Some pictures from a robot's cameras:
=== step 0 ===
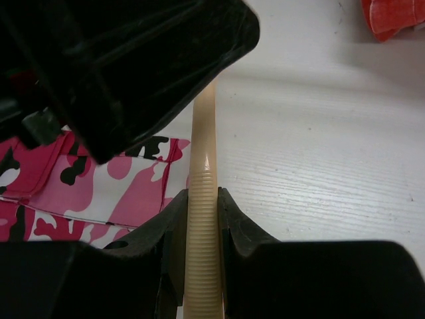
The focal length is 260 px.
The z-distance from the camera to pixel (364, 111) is 30.5 centimetres.
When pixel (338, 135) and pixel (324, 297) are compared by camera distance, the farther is pixel (338, 135).
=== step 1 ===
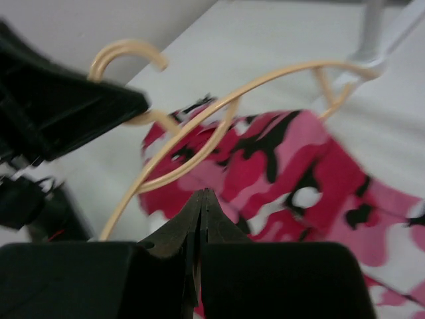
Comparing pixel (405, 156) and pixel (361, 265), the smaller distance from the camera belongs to pixel (361, 265).
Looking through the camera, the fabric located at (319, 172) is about 31.7 centimetres away.
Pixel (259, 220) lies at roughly 32.7 centimetres from the camera.
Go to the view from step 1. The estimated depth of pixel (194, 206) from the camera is 11.4 centimetres.
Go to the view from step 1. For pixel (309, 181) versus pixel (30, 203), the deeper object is pixel (30, 203).
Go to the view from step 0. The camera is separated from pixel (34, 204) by 28.7 centimetres.
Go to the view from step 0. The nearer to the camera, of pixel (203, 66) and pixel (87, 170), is pixel (203, 66).
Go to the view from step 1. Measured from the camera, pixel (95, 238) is 47.0 centimetres away.
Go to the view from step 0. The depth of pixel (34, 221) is 28.2 centimetres.
